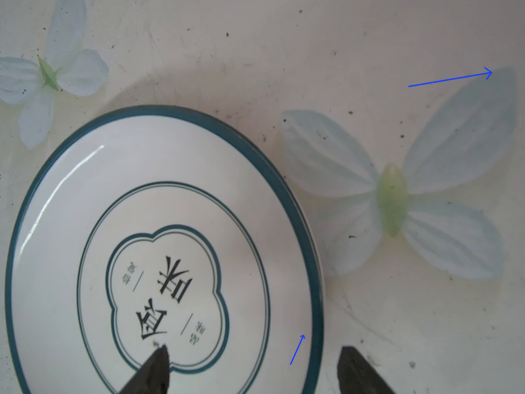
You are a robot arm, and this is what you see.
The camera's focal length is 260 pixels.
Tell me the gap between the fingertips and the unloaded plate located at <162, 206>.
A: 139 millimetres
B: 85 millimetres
B
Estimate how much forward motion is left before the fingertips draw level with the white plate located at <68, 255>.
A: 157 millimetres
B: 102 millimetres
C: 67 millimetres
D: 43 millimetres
C
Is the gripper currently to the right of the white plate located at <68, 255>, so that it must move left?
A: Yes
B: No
A
